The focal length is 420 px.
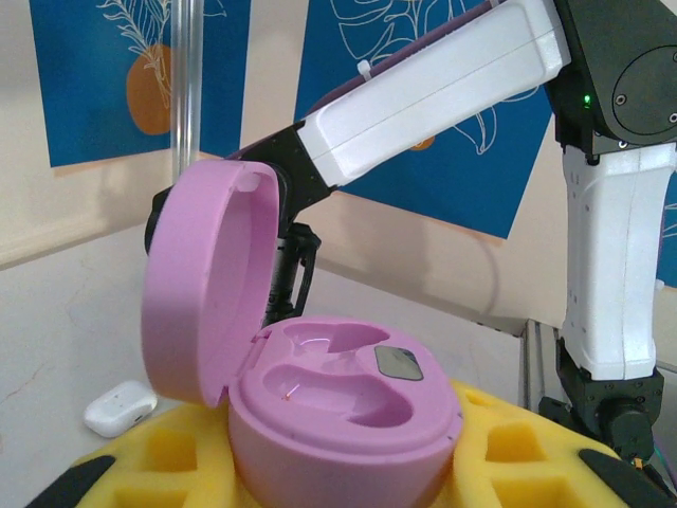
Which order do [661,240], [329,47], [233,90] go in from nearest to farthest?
[661,240] < [329,47] < [233,90]

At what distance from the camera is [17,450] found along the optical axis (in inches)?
13.81

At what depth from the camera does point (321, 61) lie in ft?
2.338

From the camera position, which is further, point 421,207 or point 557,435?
point 421,207

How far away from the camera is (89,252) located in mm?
667

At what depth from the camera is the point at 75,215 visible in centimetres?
69.1

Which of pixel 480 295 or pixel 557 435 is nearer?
pixel 557 435

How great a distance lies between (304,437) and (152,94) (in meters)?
0.847

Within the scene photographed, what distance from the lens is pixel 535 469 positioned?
0.202 ft

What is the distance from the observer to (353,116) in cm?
28.6

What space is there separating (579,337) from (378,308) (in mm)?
344

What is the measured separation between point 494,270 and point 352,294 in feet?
0.815

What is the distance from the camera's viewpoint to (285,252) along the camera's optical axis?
0.341 meters

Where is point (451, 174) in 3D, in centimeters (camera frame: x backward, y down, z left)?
(-68.9, -13.1, -18.6)

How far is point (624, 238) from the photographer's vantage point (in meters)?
0.302

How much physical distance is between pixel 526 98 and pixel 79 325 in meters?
0.682

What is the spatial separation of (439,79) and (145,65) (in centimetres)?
65.3

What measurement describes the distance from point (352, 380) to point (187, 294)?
3.4 centimetres

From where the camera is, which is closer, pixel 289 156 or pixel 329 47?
pixel 289 156

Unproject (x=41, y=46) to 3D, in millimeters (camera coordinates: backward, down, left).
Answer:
(-567, -286, 410)

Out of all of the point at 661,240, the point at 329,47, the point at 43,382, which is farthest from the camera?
the point at 329,47

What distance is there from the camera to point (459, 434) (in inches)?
2.68

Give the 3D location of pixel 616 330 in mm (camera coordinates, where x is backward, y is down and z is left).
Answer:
(-333, 62, -224)
